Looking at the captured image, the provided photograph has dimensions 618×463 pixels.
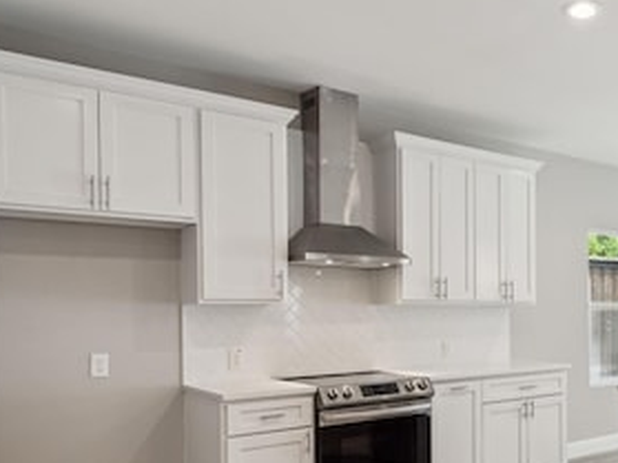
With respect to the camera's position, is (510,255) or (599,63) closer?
(599,63)

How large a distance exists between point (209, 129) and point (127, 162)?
47 centimetres

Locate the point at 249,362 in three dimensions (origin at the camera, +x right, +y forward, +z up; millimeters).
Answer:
(-338, 4136, -787)

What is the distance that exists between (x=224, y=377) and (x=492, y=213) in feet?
7.24

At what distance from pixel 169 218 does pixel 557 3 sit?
2.19 metres

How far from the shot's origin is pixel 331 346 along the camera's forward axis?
441 centimetres

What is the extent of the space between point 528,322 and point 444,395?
5.14ft

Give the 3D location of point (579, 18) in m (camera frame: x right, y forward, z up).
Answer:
(1.27, 3.12, 1.01)

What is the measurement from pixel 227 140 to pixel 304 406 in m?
1.51

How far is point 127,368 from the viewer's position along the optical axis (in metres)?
3.87

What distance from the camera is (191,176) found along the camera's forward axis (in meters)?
3.84

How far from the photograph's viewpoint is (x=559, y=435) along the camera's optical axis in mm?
4561

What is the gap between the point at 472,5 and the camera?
3104mm

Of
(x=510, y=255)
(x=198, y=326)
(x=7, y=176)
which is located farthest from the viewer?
(x=510, y=255)

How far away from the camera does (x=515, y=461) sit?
14.2ft

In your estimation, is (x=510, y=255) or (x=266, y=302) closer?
(x=266, y=302)

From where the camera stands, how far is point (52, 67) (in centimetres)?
354

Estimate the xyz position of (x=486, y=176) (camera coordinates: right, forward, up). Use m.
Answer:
(1.29, 4.83, 0.41)

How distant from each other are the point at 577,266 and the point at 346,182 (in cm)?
254

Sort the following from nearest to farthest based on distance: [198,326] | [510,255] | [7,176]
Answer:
[7,176] < [198,326] < [510,255]

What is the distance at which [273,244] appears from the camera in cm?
401

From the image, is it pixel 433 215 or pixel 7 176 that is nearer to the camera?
pixel 7 176

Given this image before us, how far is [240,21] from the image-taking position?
138 inches
